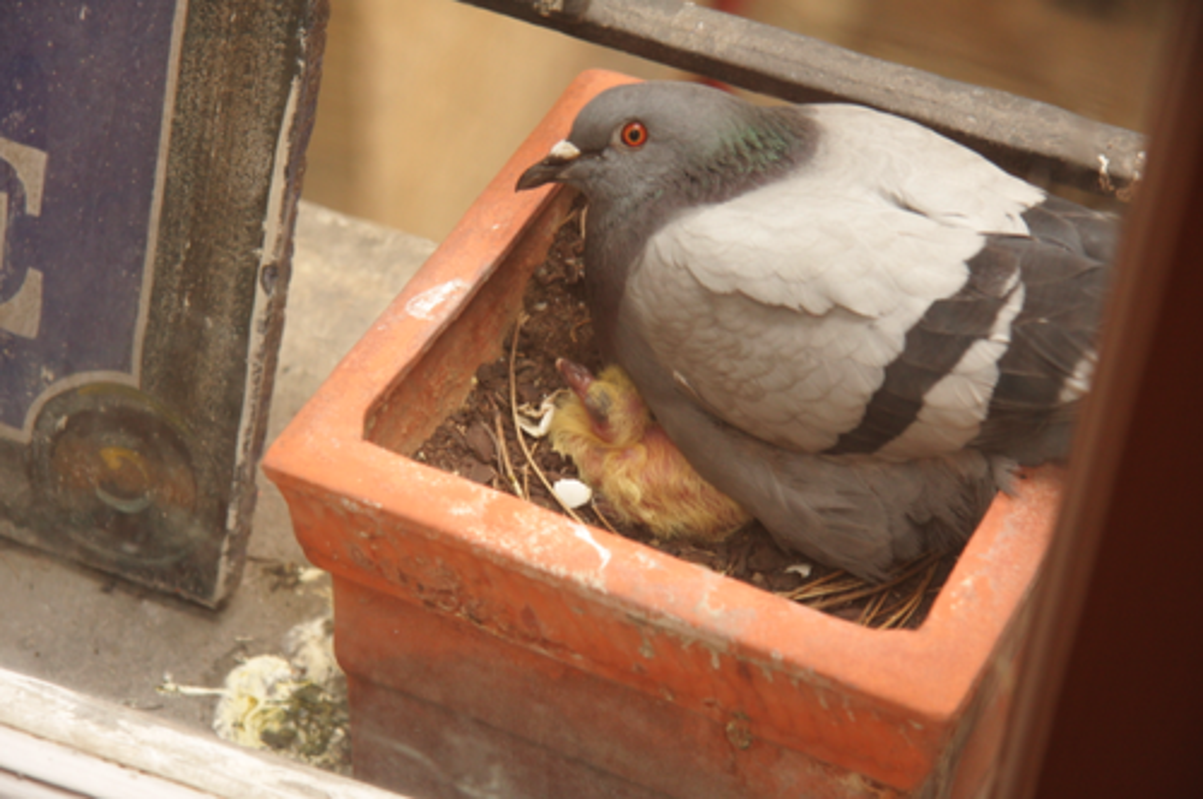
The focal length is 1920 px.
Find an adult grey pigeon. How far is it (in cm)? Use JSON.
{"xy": [836, 309], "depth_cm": 75.3}
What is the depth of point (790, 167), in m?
0.813
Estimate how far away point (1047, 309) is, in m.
0.750
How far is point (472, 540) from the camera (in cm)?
73.0
